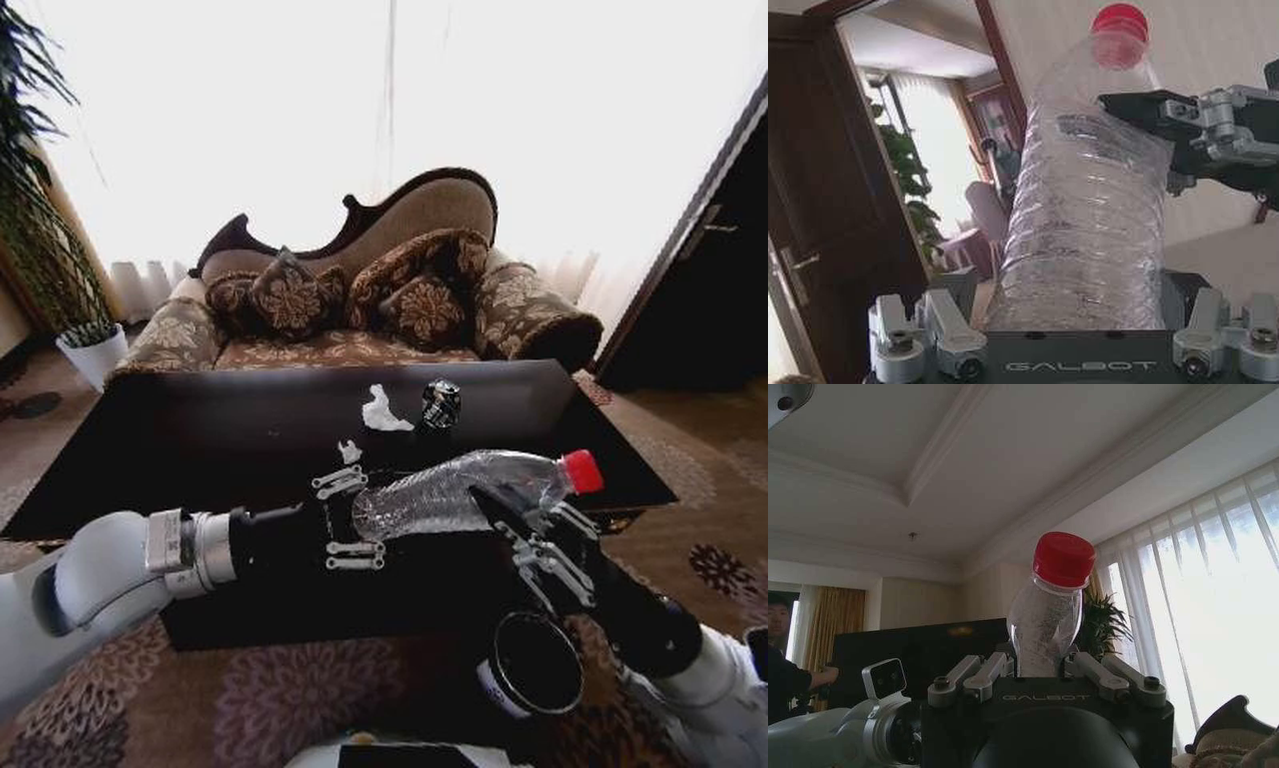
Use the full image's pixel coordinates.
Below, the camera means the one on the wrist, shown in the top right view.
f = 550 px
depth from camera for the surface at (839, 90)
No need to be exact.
Around 9 feet.

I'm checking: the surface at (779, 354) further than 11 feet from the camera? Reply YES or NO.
NO.

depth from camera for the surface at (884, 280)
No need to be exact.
Around 9 feet.

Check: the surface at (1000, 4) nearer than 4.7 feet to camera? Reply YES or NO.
NO.

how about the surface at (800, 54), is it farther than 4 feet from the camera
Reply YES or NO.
YES.

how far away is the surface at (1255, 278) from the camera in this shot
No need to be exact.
Around 7 feet.

